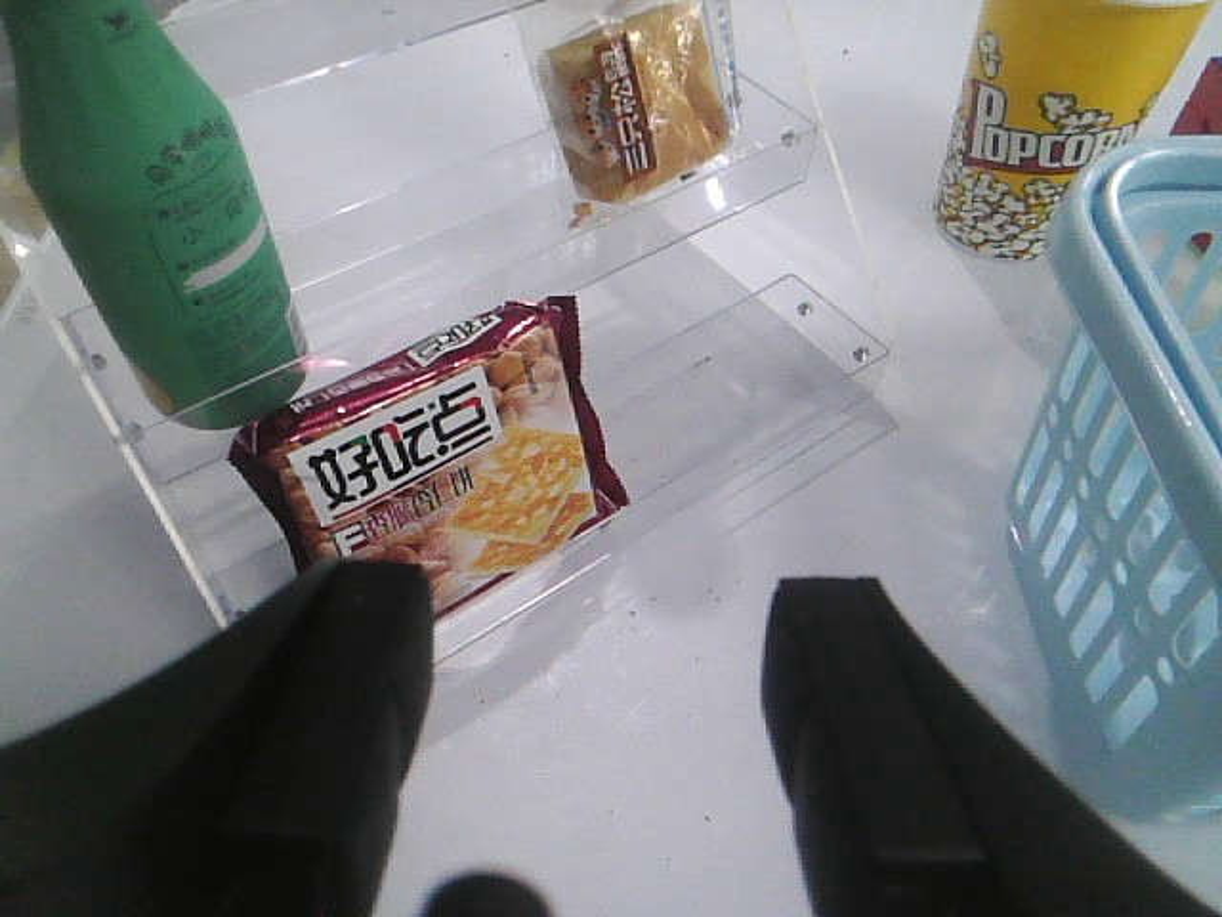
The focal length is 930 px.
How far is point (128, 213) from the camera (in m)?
0.293
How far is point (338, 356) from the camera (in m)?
0.368
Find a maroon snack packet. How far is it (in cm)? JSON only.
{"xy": [451, 459], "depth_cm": 37.4}
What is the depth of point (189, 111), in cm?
29.3
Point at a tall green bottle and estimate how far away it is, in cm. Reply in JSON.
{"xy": [134, 161], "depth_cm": 28.5}
